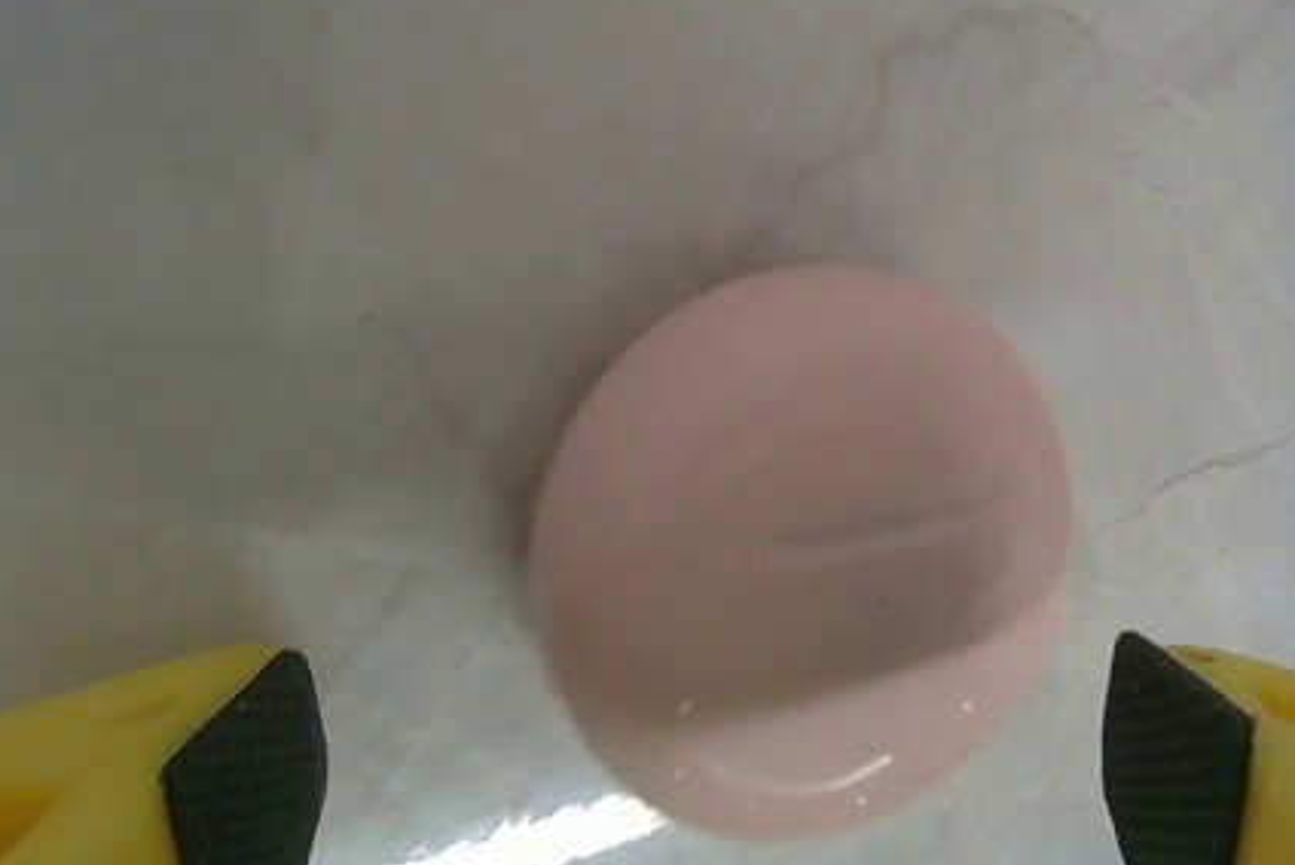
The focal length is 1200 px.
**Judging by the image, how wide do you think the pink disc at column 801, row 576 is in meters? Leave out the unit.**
0.050

